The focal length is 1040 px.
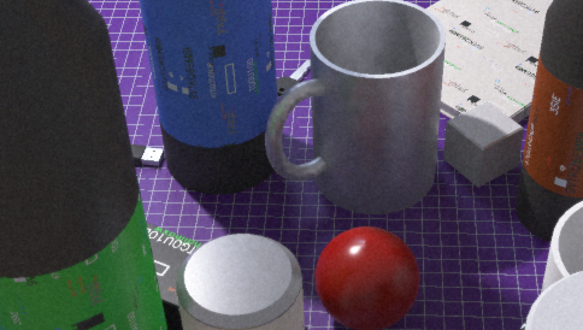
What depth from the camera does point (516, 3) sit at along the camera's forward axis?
0.79 metres

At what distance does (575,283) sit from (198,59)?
26.3 centimetres

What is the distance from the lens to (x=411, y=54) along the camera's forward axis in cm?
64.3

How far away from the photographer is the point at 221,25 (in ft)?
1.89

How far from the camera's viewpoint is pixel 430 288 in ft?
1.96

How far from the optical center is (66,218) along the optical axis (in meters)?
0.40

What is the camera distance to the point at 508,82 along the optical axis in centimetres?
71.7

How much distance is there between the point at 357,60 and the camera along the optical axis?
2.148ft

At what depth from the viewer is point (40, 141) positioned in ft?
1.21

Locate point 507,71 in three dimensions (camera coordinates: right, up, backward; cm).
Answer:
(14.8, 6.4, -72.6)

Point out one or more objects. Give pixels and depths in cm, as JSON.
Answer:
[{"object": "cube", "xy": [482, 143], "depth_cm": 63.7}, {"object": "ball", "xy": [366, 278], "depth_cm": 54.0}]

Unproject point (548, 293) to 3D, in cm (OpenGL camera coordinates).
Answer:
(10.1, -5.0, -41.2)
